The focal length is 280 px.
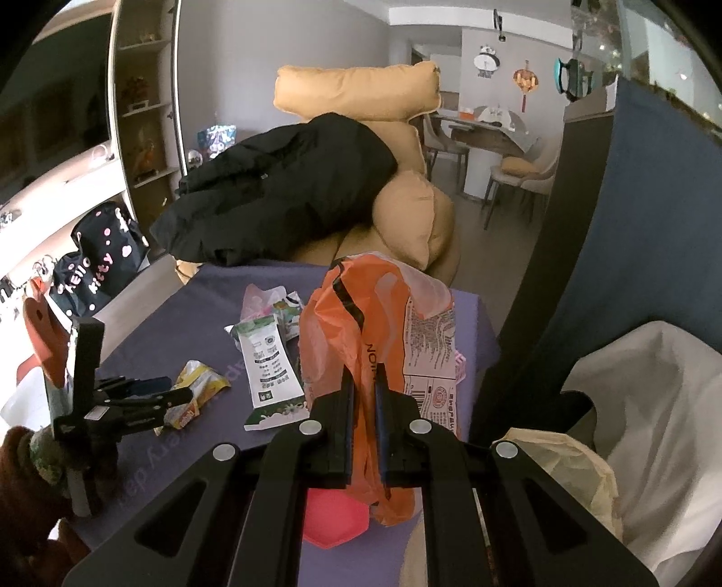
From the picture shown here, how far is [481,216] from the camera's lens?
2202 mm

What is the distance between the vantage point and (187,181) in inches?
22.63

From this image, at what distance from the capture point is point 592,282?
27.5cm

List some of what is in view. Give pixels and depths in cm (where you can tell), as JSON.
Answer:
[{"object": "tan armchair", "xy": [361, 90], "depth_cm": 78.7}, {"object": "orange plastic bag", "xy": [361, 316], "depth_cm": 10.6}, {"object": "black jacket", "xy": [280, 185], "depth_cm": 62.7}, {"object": "yellow wrapper", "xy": [199, 384], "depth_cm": 27.7}, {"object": "white-lined bin", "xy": [573, 476]}]

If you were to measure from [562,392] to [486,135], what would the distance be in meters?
2.487

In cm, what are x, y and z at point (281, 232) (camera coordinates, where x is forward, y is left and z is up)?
(53.0, 16.0, 14.3)

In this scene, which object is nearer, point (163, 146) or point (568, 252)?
point (568, 252)

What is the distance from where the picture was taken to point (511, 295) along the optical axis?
138.2 centimetres

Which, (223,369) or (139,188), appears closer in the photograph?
(223,369)

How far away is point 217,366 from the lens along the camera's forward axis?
32.7 centimetres

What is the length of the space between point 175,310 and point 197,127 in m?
1.893

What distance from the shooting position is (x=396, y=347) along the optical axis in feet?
0.375

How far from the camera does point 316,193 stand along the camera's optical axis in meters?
0.602

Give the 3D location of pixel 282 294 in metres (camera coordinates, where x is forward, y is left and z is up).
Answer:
(0.435, 0.126, 0.016)

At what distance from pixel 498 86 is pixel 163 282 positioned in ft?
14.503

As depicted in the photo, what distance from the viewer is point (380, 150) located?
694 mm

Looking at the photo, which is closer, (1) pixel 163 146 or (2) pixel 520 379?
(2) pixel 520 379

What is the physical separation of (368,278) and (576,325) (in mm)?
373
